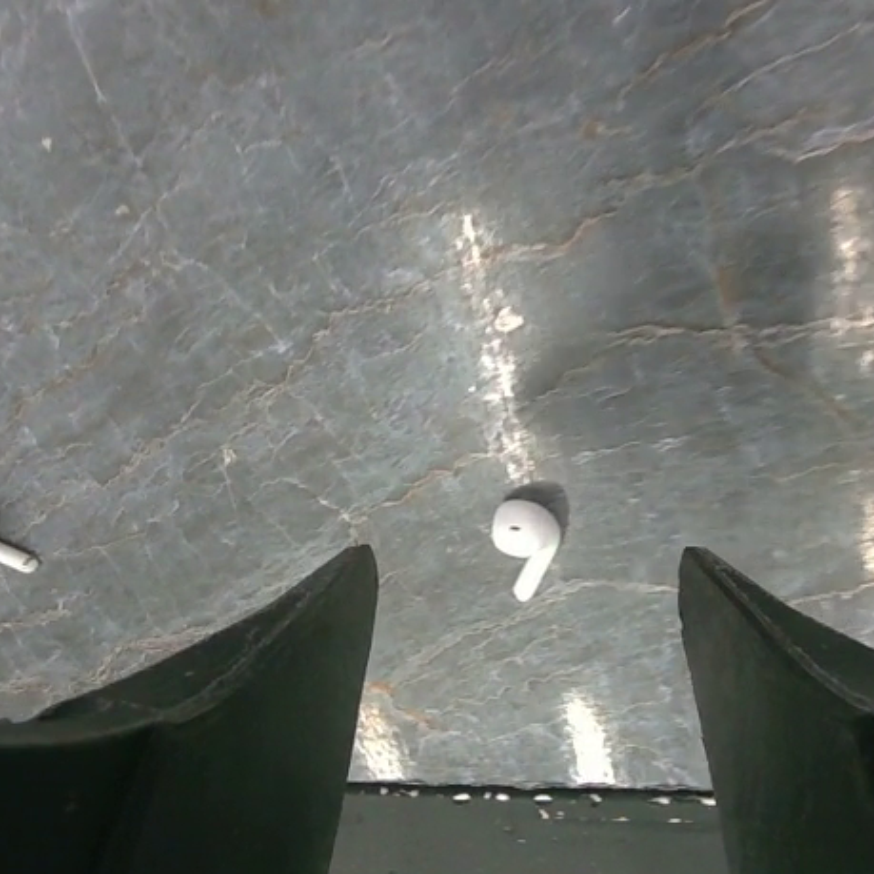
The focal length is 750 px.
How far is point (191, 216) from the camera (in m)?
0.198
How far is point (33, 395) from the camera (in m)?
0.232
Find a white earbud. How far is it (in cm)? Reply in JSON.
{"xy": [526, 532], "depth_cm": 19.8}
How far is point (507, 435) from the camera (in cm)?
19.9
